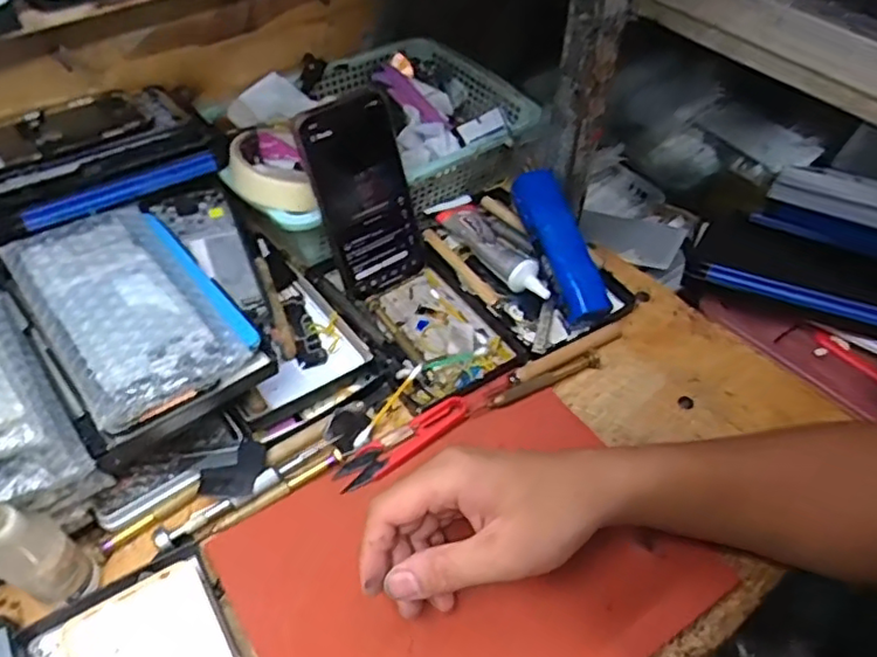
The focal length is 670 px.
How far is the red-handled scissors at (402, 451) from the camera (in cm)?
45.6
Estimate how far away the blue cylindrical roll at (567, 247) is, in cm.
54.0
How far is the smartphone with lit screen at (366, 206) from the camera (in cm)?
51.2
